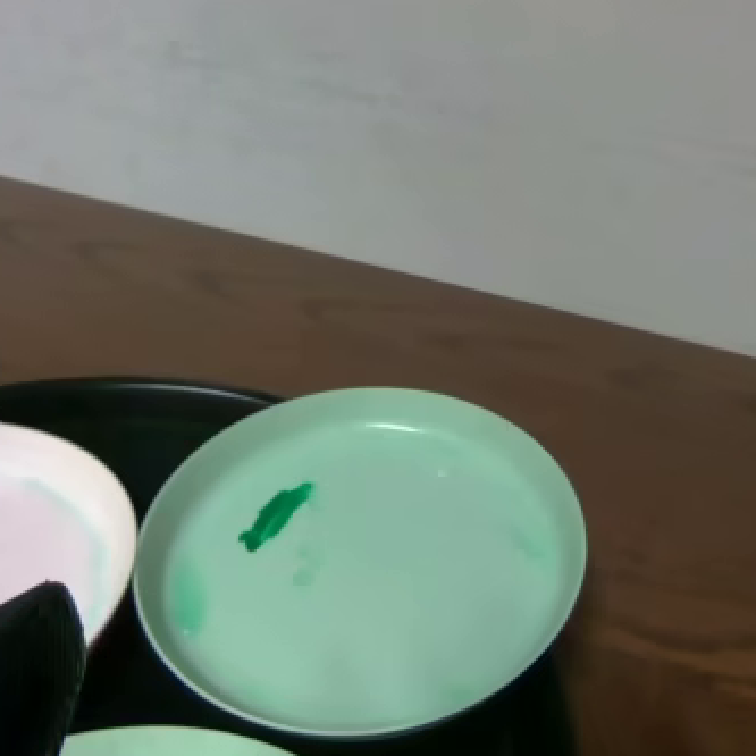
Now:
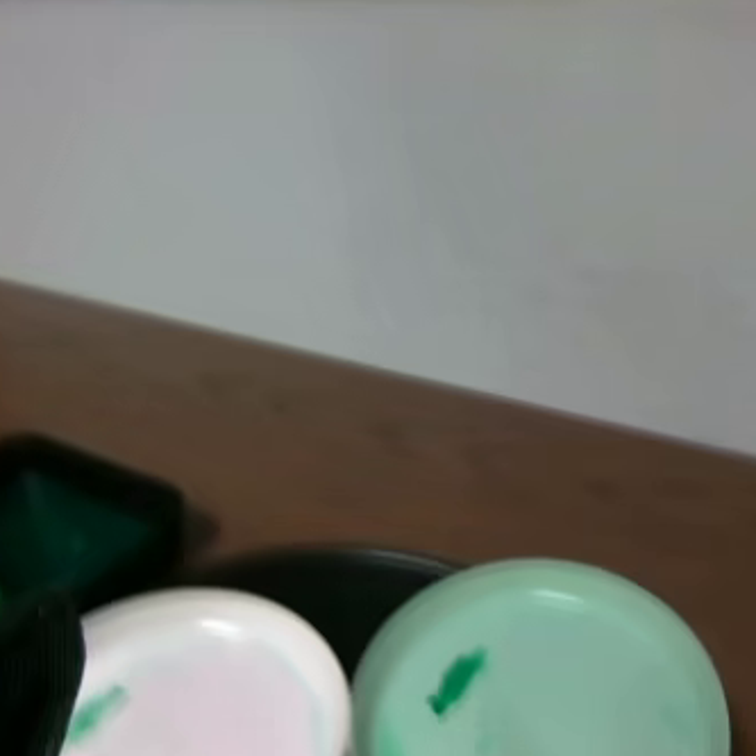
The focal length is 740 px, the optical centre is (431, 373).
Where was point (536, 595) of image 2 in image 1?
[375, 427]
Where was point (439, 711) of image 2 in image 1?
[252, 548]
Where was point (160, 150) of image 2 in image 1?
out of view
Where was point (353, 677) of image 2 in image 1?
[144, 513]
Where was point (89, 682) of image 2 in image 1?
out of view
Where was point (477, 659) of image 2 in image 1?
[302, 493]
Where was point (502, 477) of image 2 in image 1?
[343, 330]
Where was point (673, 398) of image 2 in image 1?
[530, 256]
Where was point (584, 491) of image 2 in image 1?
[433, 345]
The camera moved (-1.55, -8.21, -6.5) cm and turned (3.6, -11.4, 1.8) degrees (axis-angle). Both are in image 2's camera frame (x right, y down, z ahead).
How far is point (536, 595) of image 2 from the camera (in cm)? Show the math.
Match in image 1: (375, 427)
Lens distortion: small
Without the rotation = (375, 427) rotated by (-3.6, 11.4, -1.8) degrees = (525, 474)
Disparity in y = 474 − 595 = -121 px
Pixels from centre = 474 − 373 = 101 px
Depth = (focal length × move down − pixels from centre × move ahead) / disparity = (740 × (-8.21) − 101 × (-6.5)) / (-121) = (-6075.4 − (-656.5)) / (-121) = -5418.9 / (-121) = 44.8 cm
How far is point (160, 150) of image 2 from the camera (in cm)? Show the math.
Match in image 1: out of view, so can't triangulate
Depth by eye ≈ 77.5 cm
